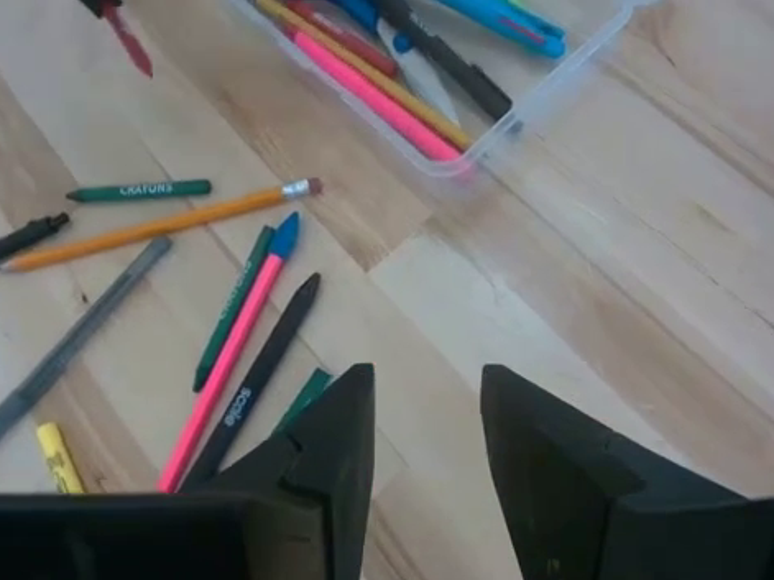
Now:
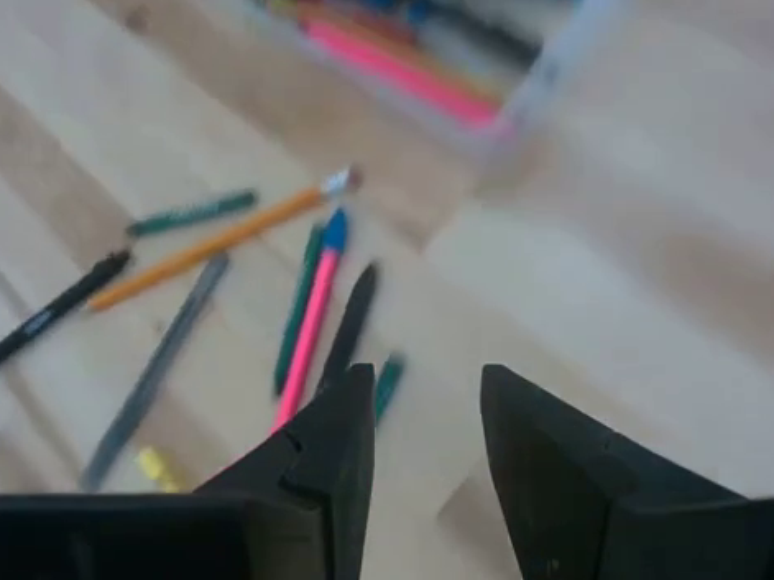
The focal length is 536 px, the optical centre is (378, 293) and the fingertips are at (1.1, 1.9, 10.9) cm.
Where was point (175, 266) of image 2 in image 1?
[114, 240]
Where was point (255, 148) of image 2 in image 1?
[220, 140]
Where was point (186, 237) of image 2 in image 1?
[132, 213]
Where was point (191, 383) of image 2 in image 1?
[110, 362]
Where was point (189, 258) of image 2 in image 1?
[131, 235]
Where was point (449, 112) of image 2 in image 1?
[417, 144]
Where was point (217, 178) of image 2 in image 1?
[175, 163]
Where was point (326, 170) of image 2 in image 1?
[289, 175]
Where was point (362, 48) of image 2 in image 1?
[343, 66]
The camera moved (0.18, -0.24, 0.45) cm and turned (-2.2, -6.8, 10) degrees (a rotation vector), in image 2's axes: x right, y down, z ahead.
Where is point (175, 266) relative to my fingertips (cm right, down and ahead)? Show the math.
Same point in image 1: (114, 240)
Lens distortion: small
Without the rotation = (114, 240) rotated by (2.2, 6.8, -10) degrees = (182, 262)
Disparity in x = 182 − 175 = 7 px, too small to triangulate
Depth by eye ≈ 30.0 cm
Right of the camera = (x − centre x) × depth / focal length = (175 − 378) × 30.0 / 536 = -11.4 cm
Down from the camera = (y − centre y) × depth / focal length = (266 − 293) × 30.0 / 536 = -1.5 cm
From the fingertips = (right, down, depth) − fingertips = (-11.4, -1.5, 30.0) − (1.1, 1.9, 10.9) = (-12.5, -3.4, 19.1) cm
Between the fingers? no
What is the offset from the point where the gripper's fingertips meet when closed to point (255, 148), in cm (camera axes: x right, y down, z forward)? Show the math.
Same point in image 1: (220, 140)
Lens distortion: small
Without the rotation = (220, 140) rotated by (2.2, 6.8, -10) degrees = (260, 146)
Disparity in x = 260 − 255 = 5 px, too small to triangulate
Depth by eye ≈ 30.0 cm
Right of the camera = (x − centre x) × depth / focal length = (255 − 378) × 30.0 / 536 = -6.9 cm
Down from the camera = (y − centre y) × depth / focal length = (148 − 293) × 30.0 / 536 = -8.1 cm
From the fingertips = (right, down, depth) − fingertips = (-6.9, -8.1, 30.0) − (1.1, 1.9, 10.9) = (-8.0, -10.0, 19.1) cm
Between the fingers? no
